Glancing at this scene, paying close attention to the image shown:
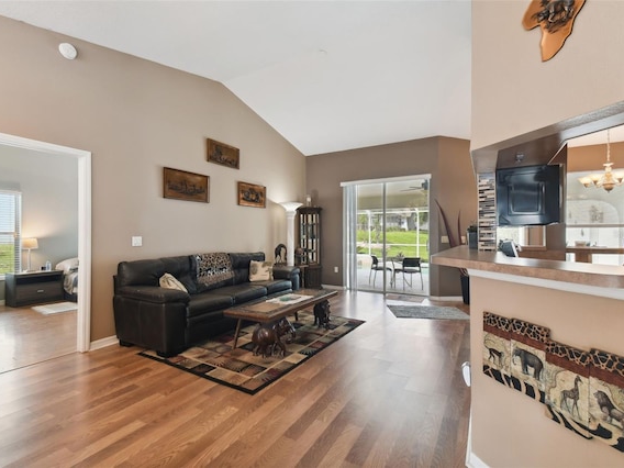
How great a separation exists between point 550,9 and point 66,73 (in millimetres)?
3997

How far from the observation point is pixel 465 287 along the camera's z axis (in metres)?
5.49

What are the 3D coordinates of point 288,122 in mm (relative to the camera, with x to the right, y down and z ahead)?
(-479, -2191, 5830)

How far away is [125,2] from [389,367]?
4138 millimetres

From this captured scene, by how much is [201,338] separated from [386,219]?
175 inches

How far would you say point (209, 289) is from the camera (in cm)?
416

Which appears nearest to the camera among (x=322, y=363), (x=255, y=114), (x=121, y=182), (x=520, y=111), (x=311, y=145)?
(x=520, y=111)

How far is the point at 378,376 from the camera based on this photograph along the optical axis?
8.67 ft

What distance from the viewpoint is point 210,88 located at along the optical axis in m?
4.59

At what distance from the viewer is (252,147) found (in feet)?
18.1

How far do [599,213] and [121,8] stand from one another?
5.50 m

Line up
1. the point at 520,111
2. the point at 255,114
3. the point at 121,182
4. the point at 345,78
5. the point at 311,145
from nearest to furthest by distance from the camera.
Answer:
the point at 520,111
the point at 121,182
the point at 345,78
the point at 255,114
the point at 311,145

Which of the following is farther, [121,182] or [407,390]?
[121,182]

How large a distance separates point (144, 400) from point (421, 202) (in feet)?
18.1

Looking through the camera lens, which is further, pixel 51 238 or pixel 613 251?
pixel 51 238

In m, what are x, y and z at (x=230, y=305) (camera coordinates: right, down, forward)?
(-1.02, 0.89, 3.64)

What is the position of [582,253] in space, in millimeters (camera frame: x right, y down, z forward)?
(2268, 162, 2590)

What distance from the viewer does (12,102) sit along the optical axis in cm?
263

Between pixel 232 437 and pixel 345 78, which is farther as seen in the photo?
pixel 345 78

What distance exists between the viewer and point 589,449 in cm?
113

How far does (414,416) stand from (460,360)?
121 cm

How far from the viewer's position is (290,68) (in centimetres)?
426

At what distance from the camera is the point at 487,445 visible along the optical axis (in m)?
1.57
